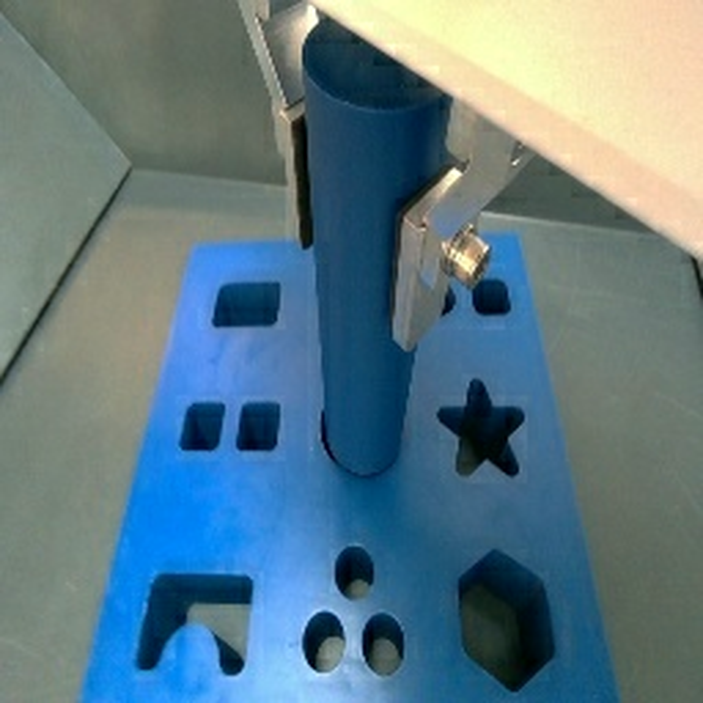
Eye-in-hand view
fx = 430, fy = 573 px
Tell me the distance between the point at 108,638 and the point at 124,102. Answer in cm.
They're about 35.3 cm apart.
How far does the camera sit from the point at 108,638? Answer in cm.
It's about 19.4 cm away.
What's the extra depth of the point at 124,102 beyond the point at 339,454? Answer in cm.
The point at 124,102 is farther by 18.7 cm.
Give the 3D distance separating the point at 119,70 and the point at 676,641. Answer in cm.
Around 50.7 cm, point to point.
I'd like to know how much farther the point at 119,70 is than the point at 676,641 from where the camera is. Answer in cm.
Depth difference is 15.9 cm.
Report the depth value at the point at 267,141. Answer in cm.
I'd say 37.8 cm.
